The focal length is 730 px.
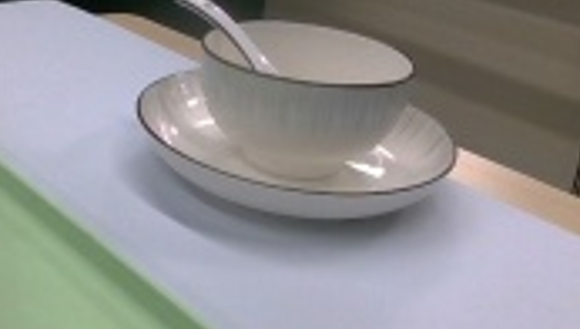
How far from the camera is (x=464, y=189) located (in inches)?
17.32

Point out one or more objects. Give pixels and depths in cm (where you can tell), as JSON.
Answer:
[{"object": "spoon", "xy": [233, 31], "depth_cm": 40.6}, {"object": "white plate", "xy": [296, 182]}, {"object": "white bowl", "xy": [303, 99], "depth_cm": 34.9}]

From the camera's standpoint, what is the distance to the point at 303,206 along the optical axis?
1.147 feet

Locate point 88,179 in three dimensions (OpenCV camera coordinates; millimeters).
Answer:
(-107, 8, 379)

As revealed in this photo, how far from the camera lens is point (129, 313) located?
0.28 m

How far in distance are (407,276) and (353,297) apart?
0.115 feet

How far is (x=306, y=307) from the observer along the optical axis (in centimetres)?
30.6

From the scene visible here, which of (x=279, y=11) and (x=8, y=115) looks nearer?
(x=8, y=115)

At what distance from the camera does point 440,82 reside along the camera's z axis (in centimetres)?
166.2

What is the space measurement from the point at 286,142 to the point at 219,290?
0.303 ft

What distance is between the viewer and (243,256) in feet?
1.10

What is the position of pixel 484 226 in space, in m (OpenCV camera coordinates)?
(0.103, 0.033, 0.401)

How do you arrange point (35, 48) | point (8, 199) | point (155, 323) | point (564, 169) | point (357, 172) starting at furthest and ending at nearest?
point (564, 169)
point (35, 48)
point (357, 172)
point (8, 199)
point (155, 323)

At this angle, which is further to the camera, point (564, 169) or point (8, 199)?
point (564, 169)

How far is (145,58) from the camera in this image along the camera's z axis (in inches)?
22.97

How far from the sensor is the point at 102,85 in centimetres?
51.5

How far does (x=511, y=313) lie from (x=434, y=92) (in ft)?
4.55

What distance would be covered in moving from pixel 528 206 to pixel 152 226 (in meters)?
0.25
